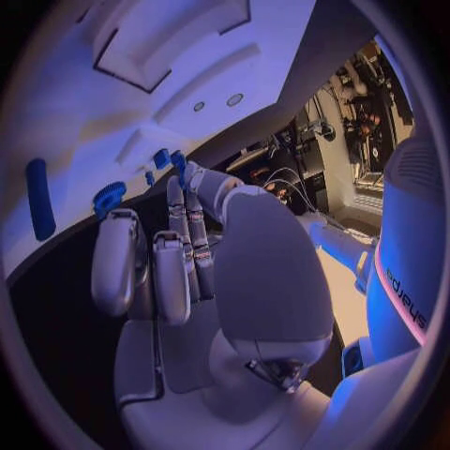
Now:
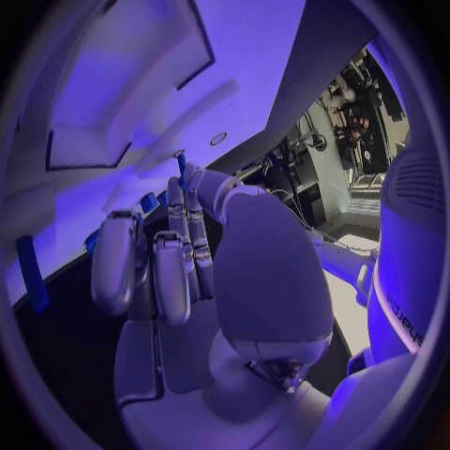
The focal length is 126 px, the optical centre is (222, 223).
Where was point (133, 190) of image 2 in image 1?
[151, 140]
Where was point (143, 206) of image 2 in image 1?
[157, 162]
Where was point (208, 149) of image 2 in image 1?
[224, 109]
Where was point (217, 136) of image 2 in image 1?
[235, 96]
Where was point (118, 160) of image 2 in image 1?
[155, 86]
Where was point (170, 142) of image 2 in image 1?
[194, 91]
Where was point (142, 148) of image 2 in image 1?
[170, 91]
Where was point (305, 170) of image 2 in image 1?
[311, 157]
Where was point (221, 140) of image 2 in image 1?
[237, 101]
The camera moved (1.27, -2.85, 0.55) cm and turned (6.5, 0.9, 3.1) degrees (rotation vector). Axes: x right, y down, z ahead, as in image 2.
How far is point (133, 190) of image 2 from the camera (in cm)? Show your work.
In image 1: (151, 140)
Lens distortion: too large to triangulate
Depth by eye ≈ 12.5 cm
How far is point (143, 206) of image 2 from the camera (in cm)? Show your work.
In image 1: (157, 162)
Lens distortion: too large to triangulate
Depth by eye ≈ 15.9 cm
